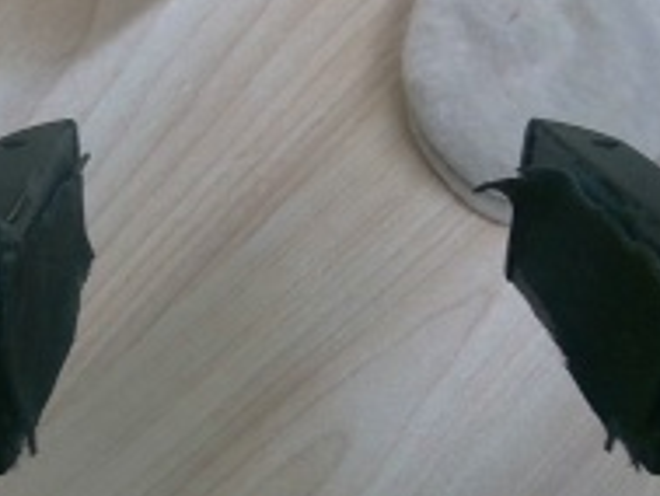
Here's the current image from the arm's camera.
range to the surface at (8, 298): 8 cm
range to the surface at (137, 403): 17 cm
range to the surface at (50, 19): 18 cm
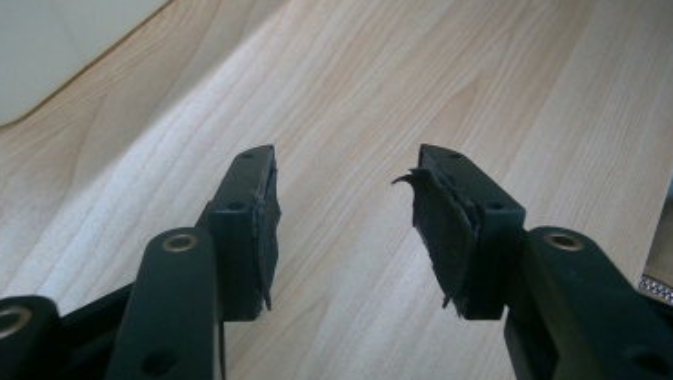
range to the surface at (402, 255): 18 cm
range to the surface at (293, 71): 20 cm
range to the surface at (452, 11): 24 cm
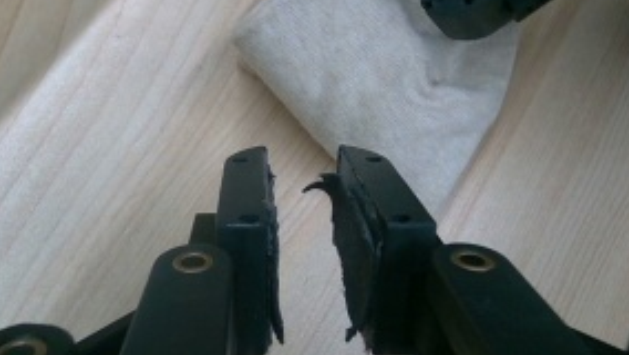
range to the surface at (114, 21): 16 cm
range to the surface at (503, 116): 19 cm
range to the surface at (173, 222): 15 cm
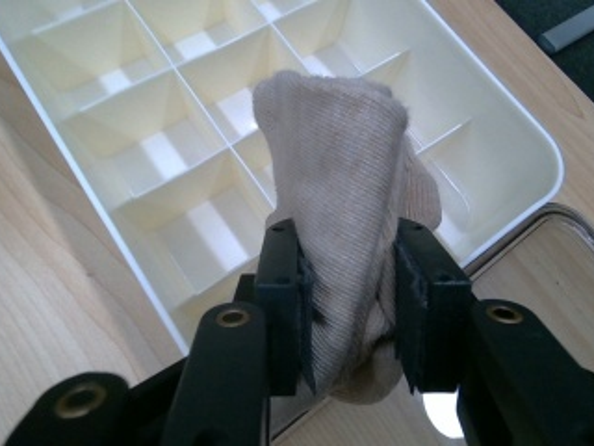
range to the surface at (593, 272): 25 cm
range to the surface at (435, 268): 7 cm
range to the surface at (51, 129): 17 cm
